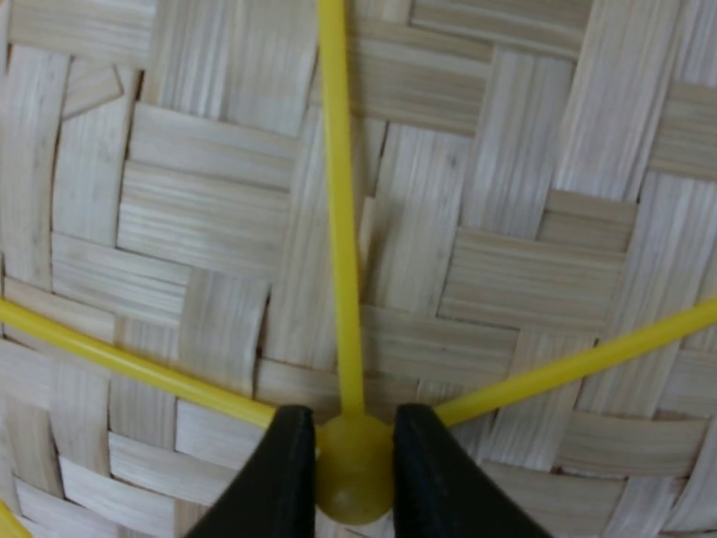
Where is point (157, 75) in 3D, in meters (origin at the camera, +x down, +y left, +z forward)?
(-0.028, 0.029, 0.098)

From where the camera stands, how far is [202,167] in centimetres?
10.0

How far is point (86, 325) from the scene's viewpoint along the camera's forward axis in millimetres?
114

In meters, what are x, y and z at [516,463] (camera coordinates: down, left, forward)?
(0.033, -0.027, 0.118)

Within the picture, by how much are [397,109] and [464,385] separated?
4.6cm

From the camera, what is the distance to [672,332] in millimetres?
110

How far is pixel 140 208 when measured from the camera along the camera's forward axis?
0.103m

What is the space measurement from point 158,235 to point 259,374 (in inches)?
1.09

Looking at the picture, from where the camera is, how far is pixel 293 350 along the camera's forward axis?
0.108 metres

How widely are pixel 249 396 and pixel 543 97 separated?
0.211 feet

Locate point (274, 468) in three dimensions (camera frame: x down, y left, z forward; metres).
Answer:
(0.027, 0.011, 0.091)

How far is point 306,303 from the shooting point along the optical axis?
4.13 inches

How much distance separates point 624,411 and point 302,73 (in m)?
0.076

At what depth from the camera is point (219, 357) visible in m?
0.109

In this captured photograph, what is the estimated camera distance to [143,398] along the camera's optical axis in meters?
0.118

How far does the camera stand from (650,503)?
0.124 metres

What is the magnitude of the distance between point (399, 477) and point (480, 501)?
0.028 metres

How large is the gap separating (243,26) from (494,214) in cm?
4.5
